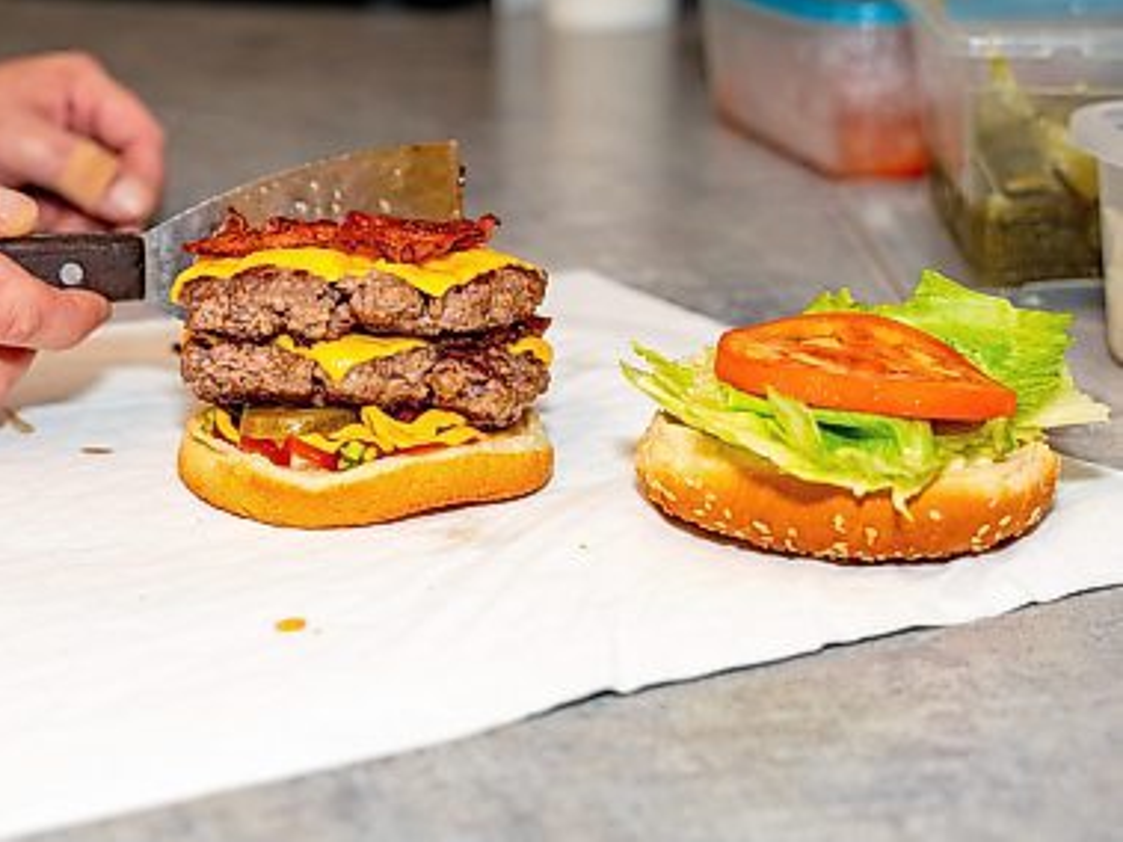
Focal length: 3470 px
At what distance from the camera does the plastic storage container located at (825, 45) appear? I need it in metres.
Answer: The depth is 1.298 m.
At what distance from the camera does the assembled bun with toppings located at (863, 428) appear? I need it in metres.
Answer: The depth is 0.870 m.
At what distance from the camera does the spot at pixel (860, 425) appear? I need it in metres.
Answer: The depth is 0.866 m.
